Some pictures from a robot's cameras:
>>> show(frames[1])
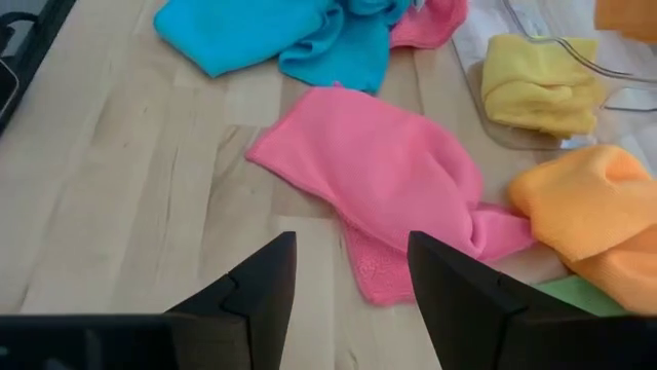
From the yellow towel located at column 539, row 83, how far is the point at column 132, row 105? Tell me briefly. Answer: Looks like 35.1 centimeters.
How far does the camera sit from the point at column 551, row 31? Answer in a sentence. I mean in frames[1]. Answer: I'd say 43.8 centimeters.
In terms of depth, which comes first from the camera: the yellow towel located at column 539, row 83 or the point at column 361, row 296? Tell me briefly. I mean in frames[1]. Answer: The point at column 361, row 296, I think.
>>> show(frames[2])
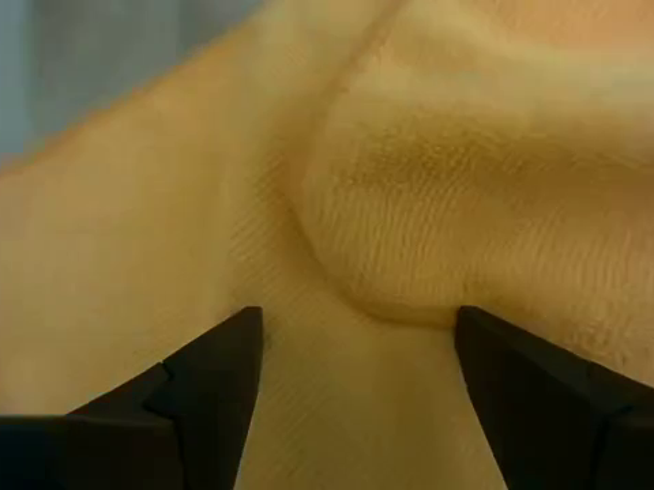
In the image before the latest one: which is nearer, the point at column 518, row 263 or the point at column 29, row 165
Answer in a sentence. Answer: The point at column 29, row 165 sits closer.
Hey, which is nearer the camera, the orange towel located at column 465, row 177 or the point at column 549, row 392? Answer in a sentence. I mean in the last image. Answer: The nearer one is the point at column 549, row 392.
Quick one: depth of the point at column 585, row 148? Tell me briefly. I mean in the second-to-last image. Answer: Maybe 29.9 centimeters.
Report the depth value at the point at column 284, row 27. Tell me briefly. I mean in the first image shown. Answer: Roughly 30.1 centimeters.
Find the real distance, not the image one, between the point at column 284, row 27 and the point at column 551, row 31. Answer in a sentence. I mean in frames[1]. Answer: The distance is about 36.8 centimeters.
